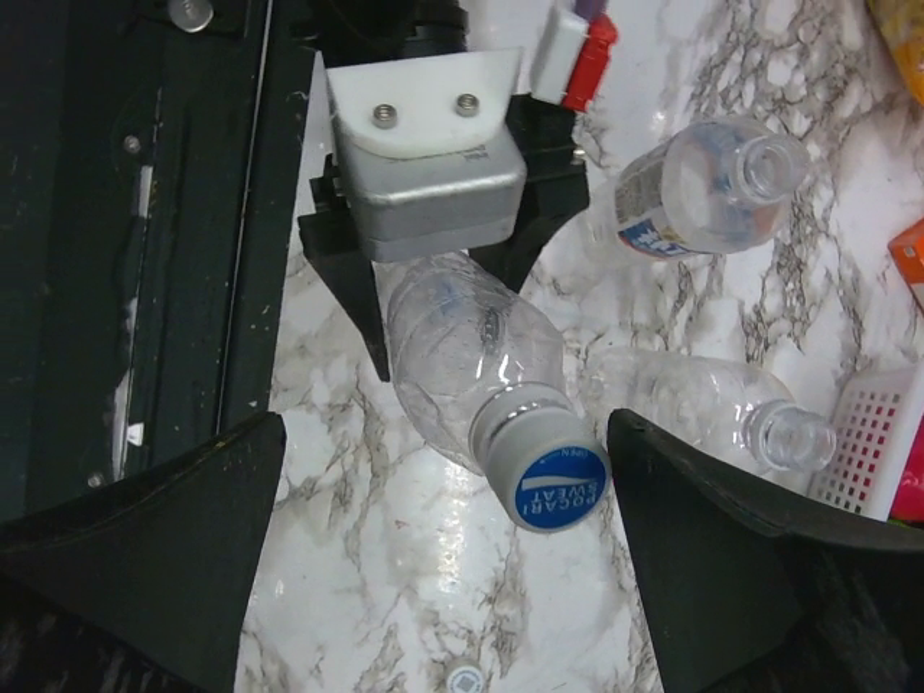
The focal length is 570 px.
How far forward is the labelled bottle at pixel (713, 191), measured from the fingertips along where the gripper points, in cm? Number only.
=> 15.3
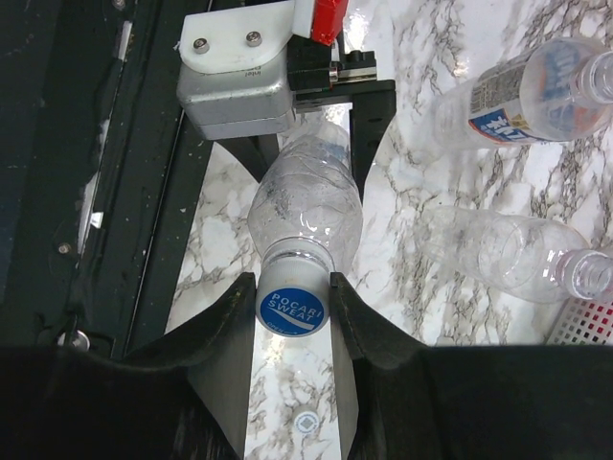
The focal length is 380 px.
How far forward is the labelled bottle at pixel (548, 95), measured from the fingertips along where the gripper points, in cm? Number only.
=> 15.0
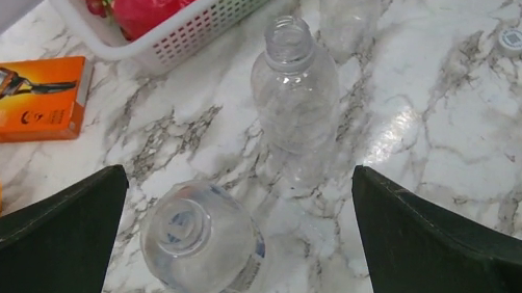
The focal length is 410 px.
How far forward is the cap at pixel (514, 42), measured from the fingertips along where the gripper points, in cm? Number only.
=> 26.5
